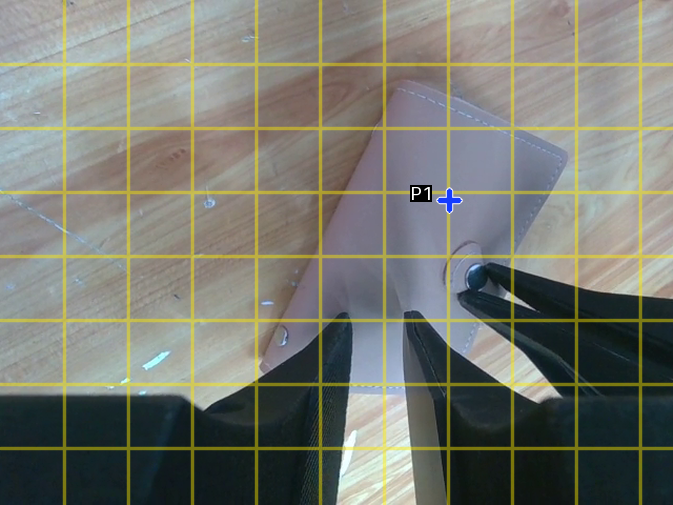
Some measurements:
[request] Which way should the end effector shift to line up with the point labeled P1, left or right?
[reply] Right
